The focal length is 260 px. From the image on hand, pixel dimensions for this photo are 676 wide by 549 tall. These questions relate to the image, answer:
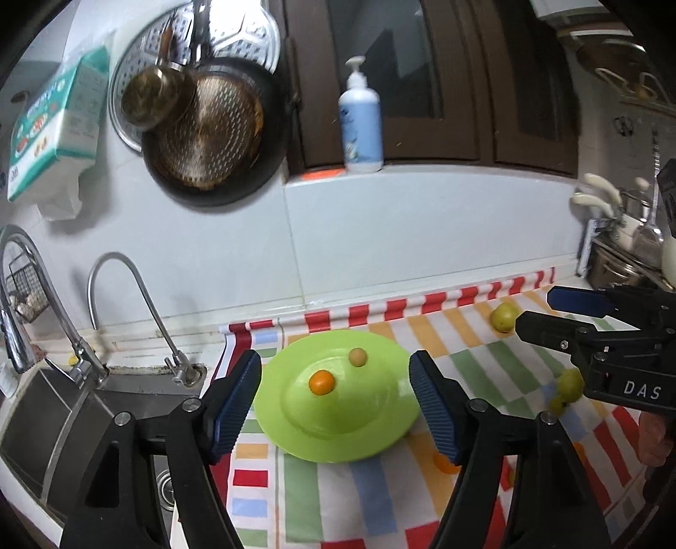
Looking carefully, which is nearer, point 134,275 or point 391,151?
point 134,275

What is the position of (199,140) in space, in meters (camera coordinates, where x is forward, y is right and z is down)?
(0.258, -0.173, -0.187)

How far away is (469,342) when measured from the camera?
37.6cm

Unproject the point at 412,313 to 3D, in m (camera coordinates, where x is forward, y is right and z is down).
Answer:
(0.455, 0.141, 0.048)

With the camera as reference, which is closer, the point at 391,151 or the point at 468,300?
the point at 391,151

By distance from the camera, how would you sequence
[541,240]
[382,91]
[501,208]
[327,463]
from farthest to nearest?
[541,240], [501,208], [382,91], [327,463]

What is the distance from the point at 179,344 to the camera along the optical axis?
439 millimetres

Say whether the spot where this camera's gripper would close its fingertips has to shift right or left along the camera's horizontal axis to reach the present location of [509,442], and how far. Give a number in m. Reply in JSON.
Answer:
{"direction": "right", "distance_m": 0.056}

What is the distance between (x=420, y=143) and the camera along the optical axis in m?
0.397

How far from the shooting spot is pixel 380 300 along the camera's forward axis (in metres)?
0.441

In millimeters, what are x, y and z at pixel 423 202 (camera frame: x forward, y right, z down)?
(384, 142, -135)

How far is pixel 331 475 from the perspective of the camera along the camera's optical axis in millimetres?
224

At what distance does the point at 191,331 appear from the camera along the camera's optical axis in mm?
435

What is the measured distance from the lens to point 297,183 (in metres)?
0.353

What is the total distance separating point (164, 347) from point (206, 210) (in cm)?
29.9

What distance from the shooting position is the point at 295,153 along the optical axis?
0.387 metres

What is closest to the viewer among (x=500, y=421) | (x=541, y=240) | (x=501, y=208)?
(x=500, y=421)

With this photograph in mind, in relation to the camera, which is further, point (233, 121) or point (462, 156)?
point (462, 156)

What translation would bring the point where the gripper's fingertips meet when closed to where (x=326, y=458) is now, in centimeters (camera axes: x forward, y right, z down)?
(10.1, -0.9, 14.7)

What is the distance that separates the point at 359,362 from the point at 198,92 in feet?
1.402

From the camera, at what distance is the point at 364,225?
0.393 meters

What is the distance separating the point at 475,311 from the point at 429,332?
0.382 feet

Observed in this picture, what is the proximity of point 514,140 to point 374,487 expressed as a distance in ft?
2.140

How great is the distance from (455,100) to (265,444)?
2.058 feet

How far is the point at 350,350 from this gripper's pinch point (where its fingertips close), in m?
0.240

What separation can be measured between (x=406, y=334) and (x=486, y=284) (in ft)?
0.647

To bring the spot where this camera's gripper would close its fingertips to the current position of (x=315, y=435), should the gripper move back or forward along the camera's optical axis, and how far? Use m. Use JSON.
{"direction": "forward", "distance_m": 0.138}
